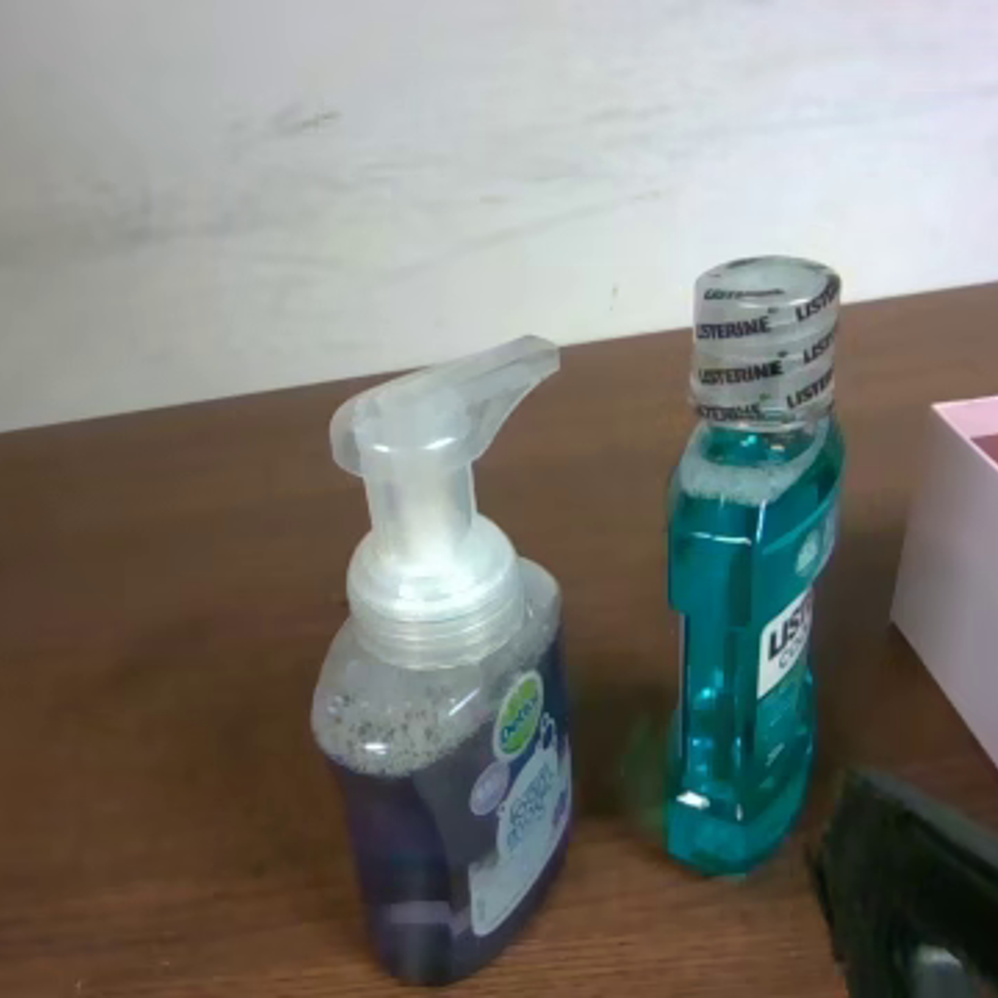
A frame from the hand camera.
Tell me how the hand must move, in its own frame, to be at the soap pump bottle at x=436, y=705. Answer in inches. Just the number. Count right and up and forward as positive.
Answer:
(0.4, -2.3, 3.5)
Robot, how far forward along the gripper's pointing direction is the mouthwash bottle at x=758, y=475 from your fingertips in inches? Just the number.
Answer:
4.6
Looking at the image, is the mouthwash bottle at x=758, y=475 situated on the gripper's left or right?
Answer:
right
